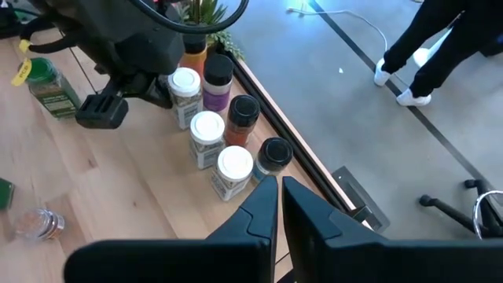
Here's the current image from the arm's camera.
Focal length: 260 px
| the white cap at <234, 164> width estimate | 2 in |
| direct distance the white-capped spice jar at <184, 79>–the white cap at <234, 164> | 6 in |
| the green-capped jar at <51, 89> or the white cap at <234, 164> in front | the white cap |
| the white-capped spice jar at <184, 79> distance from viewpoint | 14 in |
